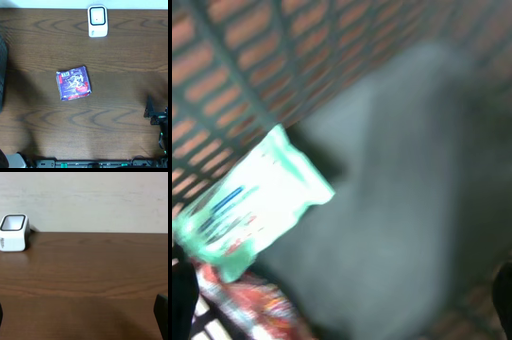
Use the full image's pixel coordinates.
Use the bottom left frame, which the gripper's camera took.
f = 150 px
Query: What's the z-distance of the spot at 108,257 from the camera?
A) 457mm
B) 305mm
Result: A
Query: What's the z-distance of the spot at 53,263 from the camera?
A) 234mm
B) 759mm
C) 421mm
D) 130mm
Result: C
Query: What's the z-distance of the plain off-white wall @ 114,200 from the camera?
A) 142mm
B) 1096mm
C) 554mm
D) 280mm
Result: C
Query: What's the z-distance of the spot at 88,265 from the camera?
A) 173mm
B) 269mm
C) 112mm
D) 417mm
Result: D
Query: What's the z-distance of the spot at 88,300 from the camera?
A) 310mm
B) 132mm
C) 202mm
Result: A
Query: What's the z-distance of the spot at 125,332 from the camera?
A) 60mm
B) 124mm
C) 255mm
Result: C
